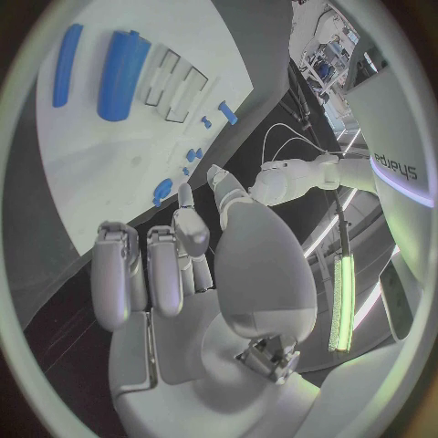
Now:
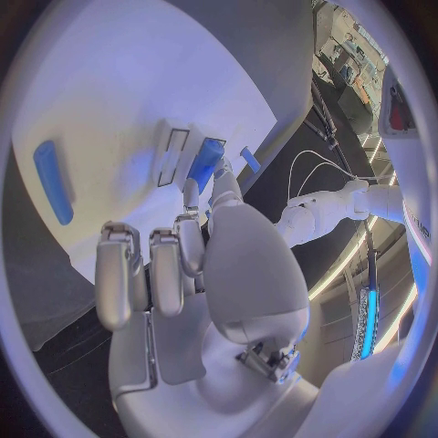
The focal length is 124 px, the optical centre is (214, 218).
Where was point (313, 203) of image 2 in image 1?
[285, 167]
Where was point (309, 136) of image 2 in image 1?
[284, 115]
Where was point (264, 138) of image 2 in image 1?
[241, 101]
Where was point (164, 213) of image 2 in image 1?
[144, 151]
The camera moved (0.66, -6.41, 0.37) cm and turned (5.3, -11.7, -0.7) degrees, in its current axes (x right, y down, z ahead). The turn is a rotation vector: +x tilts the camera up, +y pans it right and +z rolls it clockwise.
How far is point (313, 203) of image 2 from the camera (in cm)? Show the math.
Same point in image 1: (285, 167)
Lens distortion: too large to triangulate
Depth ≈ 29.0 cm
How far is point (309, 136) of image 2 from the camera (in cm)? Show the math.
Same point in image 1: (284, 115)
Lens distortion: too large to triangulate
Depth ≈ 48.3 cm
